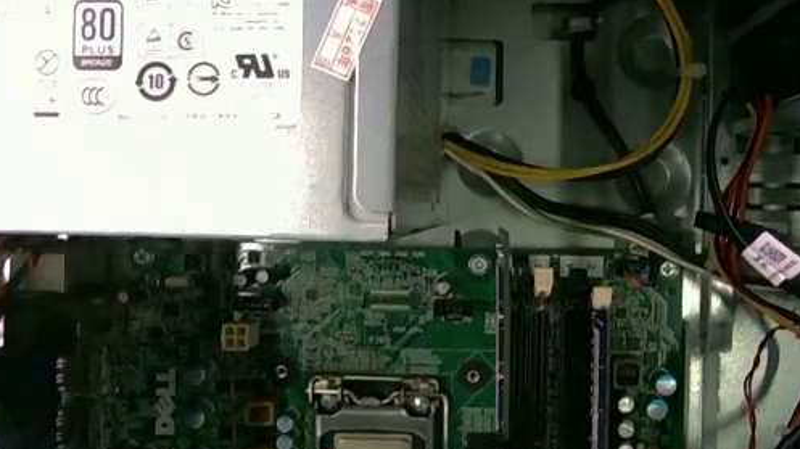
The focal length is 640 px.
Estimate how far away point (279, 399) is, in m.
0.248
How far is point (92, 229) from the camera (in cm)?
10.9
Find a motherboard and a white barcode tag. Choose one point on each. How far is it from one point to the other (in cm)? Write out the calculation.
Motherboard: pixel (256, 388), depth ≈ 24.9 cm
White barcode tag: pixel (768, 255), depth ≈ 16.6 cm
Offset across the image ≈ 17.1 cm
Depth offset = 24.9 − 16.6 = 8.3 cm
Distance = √(offset across the image² + depth offset²) = √(17.1² + 8.3²) = 19.0 cm
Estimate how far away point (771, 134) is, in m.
0.247
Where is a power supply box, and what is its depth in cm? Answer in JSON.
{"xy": [177, 0], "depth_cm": 10.8}
